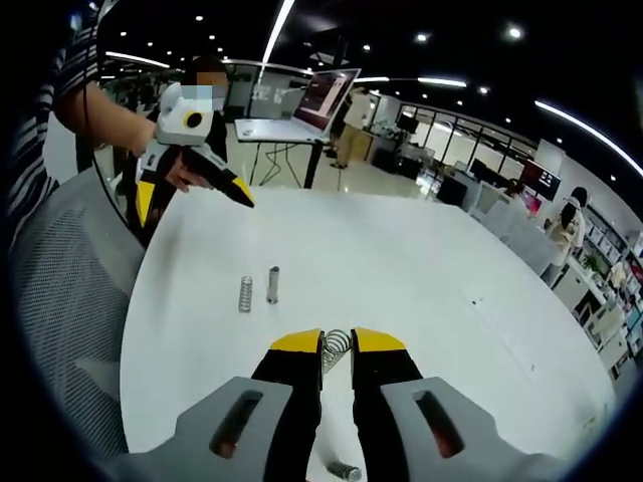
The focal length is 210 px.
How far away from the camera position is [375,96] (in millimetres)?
5034

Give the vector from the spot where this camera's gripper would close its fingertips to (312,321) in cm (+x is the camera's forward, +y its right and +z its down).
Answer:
(13.2, -2.6, 4.6)

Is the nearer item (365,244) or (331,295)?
(331,295)

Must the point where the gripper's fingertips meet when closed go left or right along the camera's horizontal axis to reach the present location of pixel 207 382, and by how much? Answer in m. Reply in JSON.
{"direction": "left", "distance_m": 0.129}

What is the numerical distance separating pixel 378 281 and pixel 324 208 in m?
0.261

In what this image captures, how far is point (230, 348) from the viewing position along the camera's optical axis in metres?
0.194

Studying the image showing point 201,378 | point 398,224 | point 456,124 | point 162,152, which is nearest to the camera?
point 201,378

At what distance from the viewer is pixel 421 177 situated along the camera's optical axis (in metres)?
4.878

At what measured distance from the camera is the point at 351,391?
7.34 inches

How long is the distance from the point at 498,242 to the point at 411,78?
5389mm

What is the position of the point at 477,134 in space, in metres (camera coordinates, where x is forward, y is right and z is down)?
(4.205, 3.946, -2.782)

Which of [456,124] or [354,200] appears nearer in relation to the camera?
[354,200]

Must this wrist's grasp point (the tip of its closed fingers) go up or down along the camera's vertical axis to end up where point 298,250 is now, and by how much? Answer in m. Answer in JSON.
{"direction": "up", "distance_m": 0.039}

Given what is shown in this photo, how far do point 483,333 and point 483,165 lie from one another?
5173 millimetres

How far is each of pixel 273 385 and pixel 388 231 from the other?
1.656 ft

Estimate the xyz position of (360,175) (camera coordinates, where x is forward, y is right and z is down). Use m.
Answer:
(3.935, 0.567, -1.197)

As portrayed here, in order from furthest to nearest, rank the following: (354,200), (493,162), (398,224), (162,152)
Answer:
(493,162)
(354,200)
(398,224)
(162,152)

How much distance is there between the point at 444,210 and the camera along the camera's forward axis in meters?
0.856

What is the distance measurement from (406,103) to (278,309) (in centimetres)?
657.6

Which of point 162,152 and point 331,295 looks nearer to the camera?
point 162,152

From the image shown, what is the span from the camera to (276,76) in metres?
4.246

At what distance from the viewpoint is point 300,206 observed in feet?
1.717

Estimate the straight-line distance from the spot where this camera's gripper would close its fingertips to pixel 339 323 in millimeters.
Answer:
149

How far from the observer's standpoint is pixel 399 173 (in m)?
4.831

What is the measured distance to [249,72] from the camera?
4002 mm

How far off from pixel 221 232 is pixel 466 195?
15.516 ft

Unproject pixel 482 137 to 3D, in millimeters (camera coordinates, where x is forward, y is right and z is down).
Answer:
(4136, 4058, -2686)
